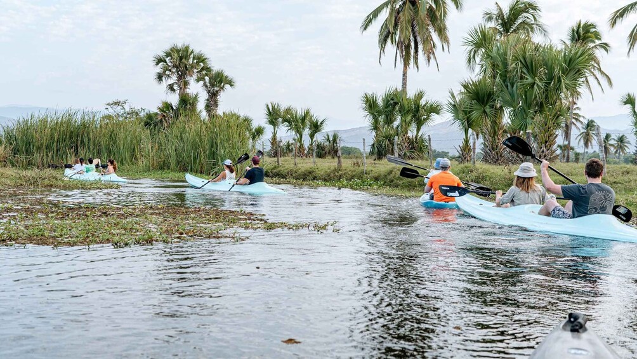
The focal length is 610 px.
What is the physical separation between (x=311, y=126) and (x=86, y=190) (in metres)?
17.4

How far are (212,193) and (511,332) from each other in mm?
15296

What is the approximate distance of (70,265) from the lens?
6930 mm

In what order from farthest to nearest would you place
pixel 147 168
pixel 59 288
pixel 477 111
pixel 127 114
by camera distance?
pixel 127 114 > pixel 147 168 > pixel 477 111 > pixel 59 288

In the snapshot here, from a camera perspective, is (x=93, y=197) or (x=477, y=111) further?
(x=477, y=111)

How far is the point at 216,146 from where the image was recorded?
26.5m

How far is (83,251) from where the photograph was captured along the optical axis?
25.6 ft

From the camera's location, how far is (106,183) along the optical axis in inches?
874

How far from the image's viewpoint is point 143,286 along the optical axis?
597 cm

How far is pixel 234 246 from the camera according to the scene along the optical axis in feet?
27.8

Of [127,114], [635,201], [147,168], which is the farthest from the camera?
[127,114]

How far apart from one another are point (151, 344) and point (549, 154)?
19566 millimetres

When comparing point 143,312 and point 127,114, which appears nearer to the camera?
point 143,312

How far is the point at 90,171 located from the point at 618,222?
2048 centimetres

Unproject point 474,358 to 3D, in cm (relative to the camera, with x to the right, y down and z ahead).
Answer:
(103, 118, 405)

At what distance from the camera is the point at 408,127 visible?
30.2 m

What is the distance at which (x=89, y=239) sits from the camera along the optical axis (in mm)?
8594

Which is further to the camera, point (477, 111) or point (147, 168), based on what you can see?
point (147, 168)

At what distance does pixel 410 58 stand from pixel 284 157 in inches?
443

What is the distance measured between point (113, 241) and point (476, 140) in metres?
16.8

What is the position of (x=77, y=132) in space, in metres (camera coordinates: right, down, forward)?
(-12.00, -2.34, 30.52)

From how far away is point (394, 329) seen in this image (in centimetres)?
469

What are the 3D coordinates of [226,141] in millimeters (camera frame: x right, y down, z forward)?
(-3920, -1628, 26188)
